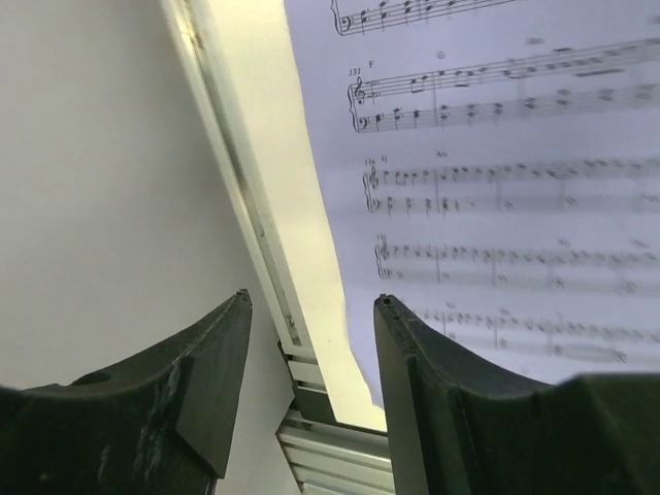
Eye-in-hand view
Sorting objects by depth in ascending order, with depth measured from the camera, which comes last, the page @ (495, 186) or the metal rail @ (300, 352)?
[A] the page
[B] the metal rail
[B]
Suppose a laser rangefinder on the camera measures both. Which reflection returns later, the metal rail @ (300, 352) or the page @ (495, 186)?
[A] the metal rail
[B] the page
[A]
If a divider is placed between the page @ (495, 186) and the metal rail @ (300, 352), on which side of it in the image does the page @ (495, 186) end up, right or left?
[A] left
[B] right
[B]
In which direction, rightward or leftward from the camera, would a sideways sweep of the metal rail @ (300, 352) bring it into contact with the page @ (495, 186)?
[A] leftward
[B] rightward
[B]
